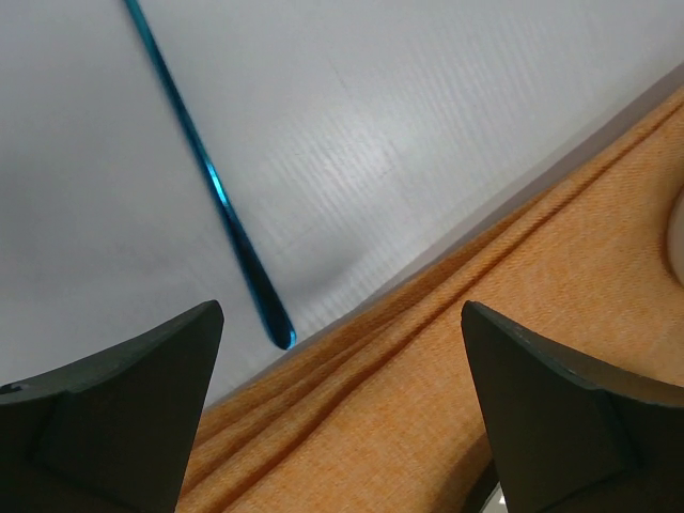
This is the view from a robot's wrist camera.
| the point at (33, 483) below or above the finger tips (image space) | below |
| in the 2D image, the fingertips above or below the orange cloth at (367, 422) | above |
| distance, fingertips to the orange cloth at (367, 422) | 67mm |
